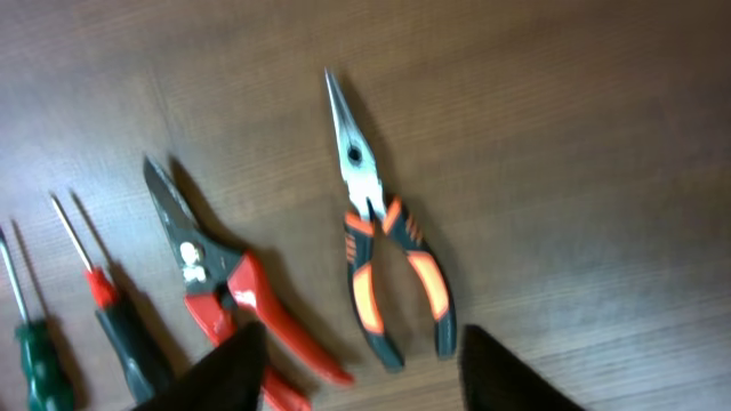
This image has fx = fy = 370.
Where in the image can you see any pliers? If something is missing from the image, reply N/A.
(363, 298)
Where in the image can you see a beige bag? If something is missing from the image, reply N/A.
N/A
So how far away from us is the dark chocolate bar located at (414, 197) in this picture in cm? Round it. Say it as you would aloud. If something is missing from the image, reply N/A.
N/A
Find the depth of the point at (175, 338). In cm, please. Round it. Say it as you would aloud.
twenty-three centimetres
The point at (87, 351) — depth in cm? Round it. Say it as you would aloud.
twenty-three centimetres
